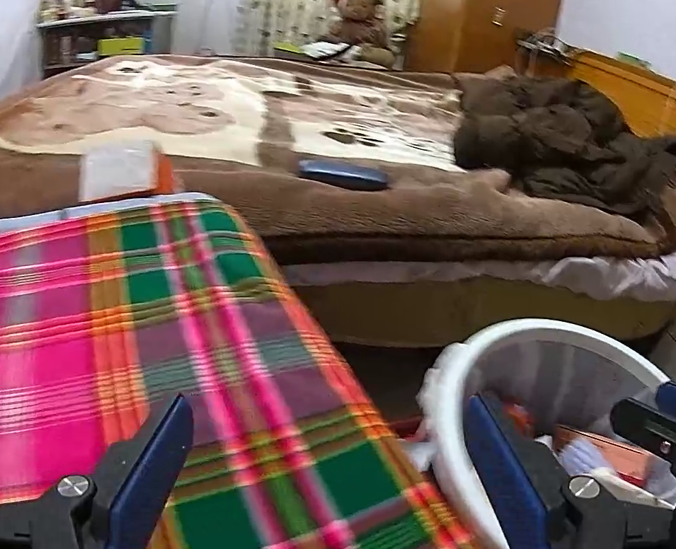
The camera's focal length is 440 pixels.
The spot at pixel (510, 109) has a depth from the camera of 89.1 centimetres.
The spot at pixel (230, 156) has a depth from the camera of 70.4 centimetres.
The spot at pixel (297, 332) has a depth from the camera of 29.1 centimetres.
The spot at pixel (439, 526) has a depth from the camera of 18.7 centimetres.
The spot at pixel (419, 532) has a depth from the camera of 18.3 centimetres.
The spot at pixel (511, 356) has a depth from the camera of 33.1 centimetres.
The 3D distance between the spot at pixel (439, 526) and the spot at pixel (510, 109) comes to 92.9 centimetres.
